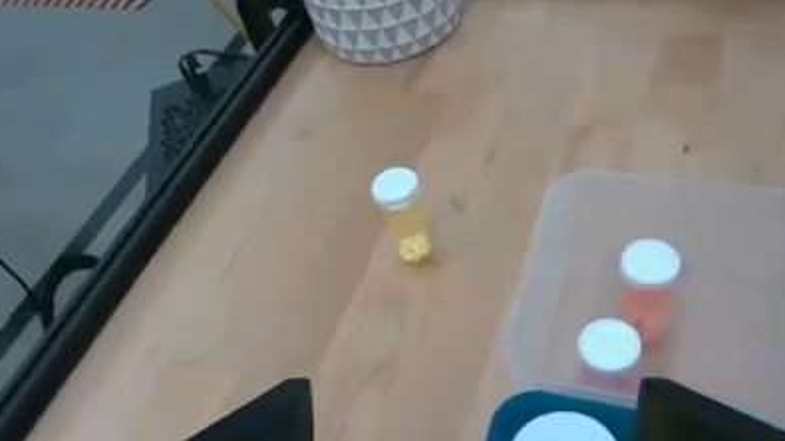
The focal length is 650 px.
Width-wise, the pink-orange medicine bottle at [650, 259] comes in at 0.022 m.
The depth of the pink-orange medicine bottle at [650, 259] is 0.297 m.
